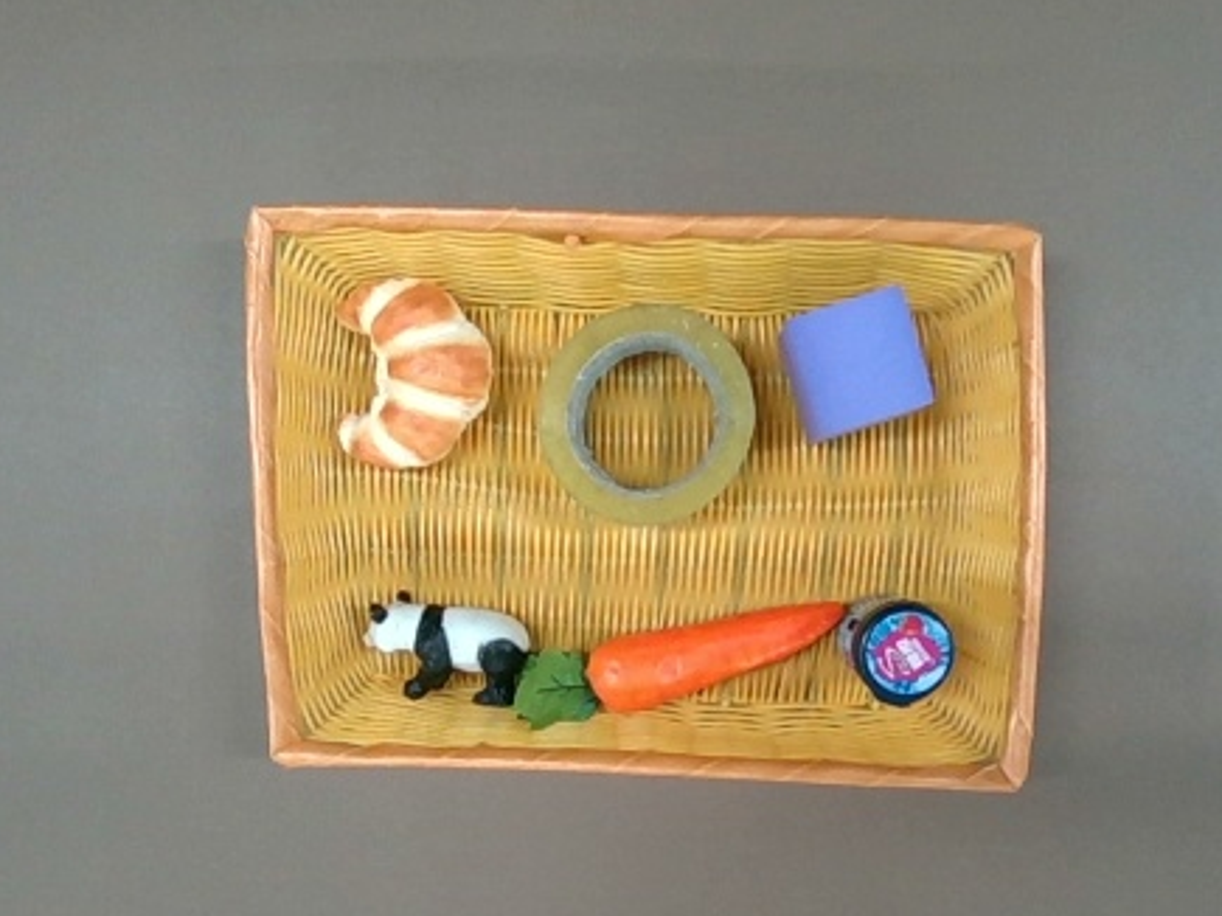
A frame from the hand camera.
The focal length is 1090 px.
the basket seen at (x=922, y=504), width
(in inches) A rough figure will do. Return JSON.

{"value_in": 11}

